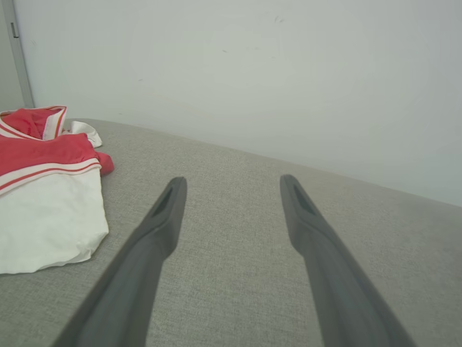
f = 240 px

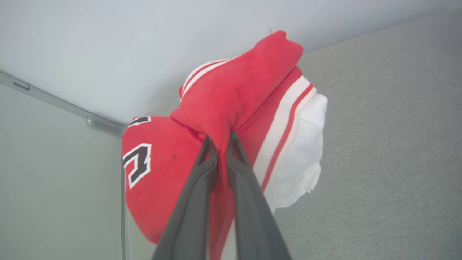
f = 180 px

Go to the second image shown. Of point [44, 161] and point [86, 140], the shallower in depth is point [44, 161].
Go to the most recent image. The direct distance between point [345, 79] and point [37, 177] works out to 30 in.
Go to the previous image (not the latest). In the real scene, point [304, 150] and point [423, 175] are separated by 14 in, point to point.
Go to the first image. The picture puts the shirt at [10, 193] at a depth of 10 in.
